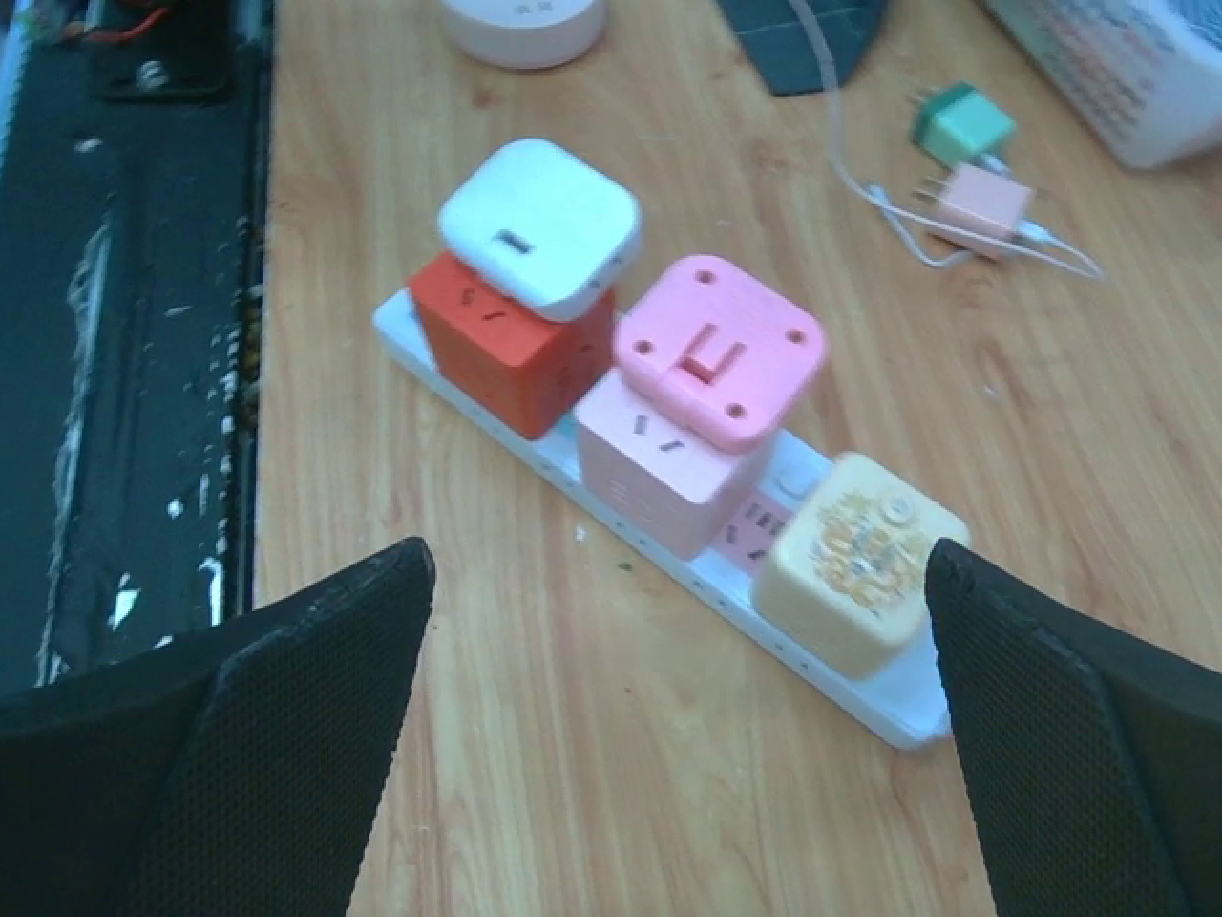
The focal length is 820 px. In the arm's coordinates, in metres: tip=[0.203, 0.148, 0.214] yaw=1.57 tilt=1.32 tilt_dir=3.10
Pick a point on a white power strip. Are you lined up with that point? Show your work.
White power strip: at (892, 702)
Where the gripper would land if lowered vertically: (618, 721)
Offset right in the image ≈ 0.103 m
Offset up in the image ≈ 0.004 m
Image right, in the arm's axes = (cos(yaw), sin(yaw)) = (cos(1.57), sin(1.57)) = (0.001, 1.000)
Image up, in the arm's axes = (-sin(yaw), cos(yaw)) = (-1.000, 0.001)
Move = offset right × image right + offset up × image up = 0.103 × (0.001, 1.000) + 0.004 × (-1.000, 0.001) = (-0.004, 0.103) m
Goal = tip + move = (0.203, 0.148) + (-0.004, 0.103) = (0.199, 0.251) m
Length of the move = √((-0.004)² + 0.103²) = 0.103 m
Lined up (within 0.02 m)? 0.103 ≥ 0.02, so no
